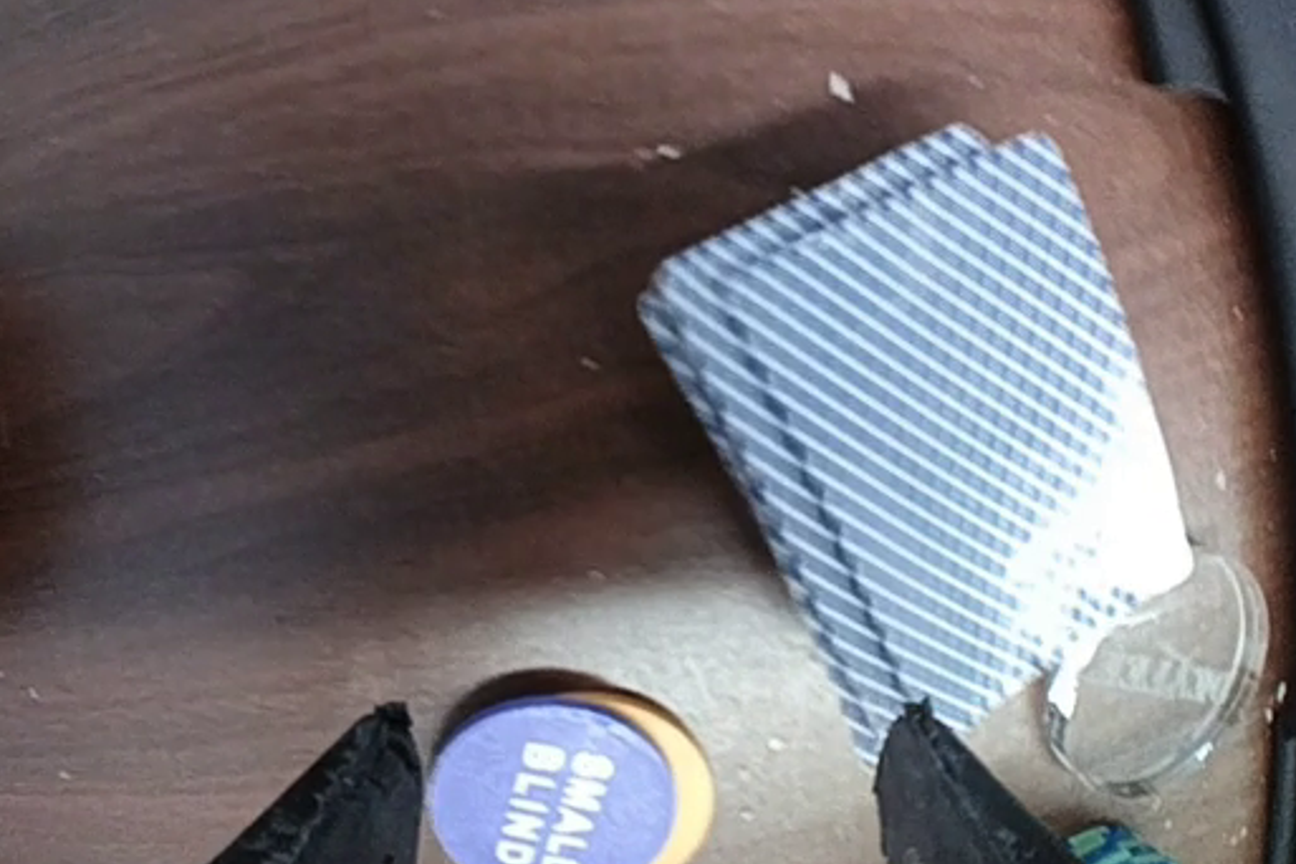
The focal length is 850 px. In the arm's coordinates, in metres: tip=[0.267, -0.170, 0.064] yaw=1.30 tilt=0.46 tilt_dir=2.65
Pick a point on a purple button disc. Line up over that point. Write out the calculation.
Purple button disc: pixel (552, 794)
Where the gripper would land: (620, 617)
Offset right in the picture ≈ -0.014 m
Offset up in the picture ≈ -0.033 m
Picture right, in the arm's axes = (cos(yaw), sin(yaw)) = (cos(1.30), sin(1.30)) = (0.267, 0.964)
Picture up, in the arm's axes = (-sin(yaw), cos(yaw)) = (-0.964, 0.267)
Move = offset right · picture right + offset up · picture up = -0.014 · (0.267, 0.964) + (-0.033) · (-0.964, 0.267) = (0.028, -0.022) m
Goal = tip + move = (0.267, -0.170) + (0.028, -0.022) = (0.295, -0.192) m
Length of the move = √(0.028² + (-0.022)²) = 0.036 m
Lined up to begin with (within 0.02 m)? 0.036 ≥ 0.02, so no
